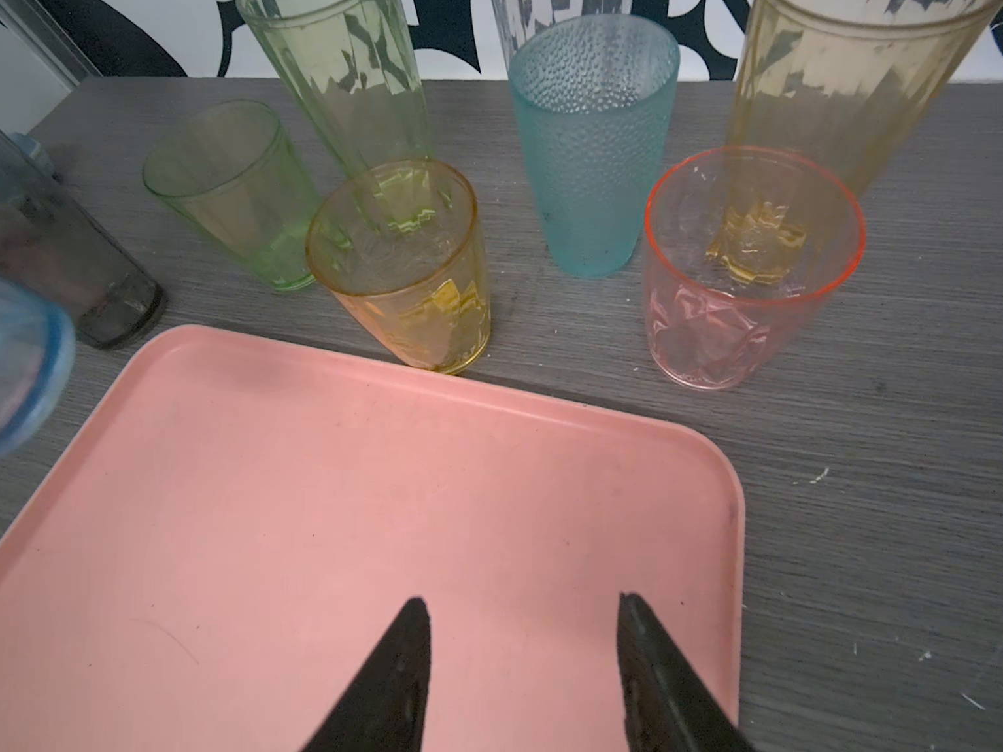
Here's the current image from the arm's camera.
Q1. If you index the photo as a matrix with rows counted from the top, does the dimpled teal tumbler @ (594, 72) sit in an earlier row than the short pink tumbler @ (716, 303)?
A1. yes

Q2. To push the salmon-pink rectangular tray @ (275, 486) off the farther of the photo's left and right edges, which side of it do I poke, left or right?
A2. left

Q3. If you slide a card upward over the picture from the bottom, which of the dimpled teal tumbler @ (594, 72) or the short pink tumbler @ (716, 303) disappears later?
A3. the dimpled teal tumbler

